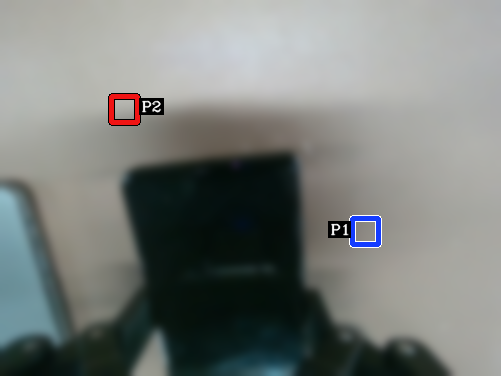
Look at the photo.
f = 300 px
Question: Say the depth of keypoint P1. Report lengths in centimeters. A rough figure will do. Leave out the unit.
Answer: 16

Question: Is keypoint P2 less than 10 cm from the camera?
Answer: No

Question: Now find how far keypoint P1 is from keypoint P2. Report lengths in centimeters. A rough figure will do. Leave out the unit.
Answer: 14

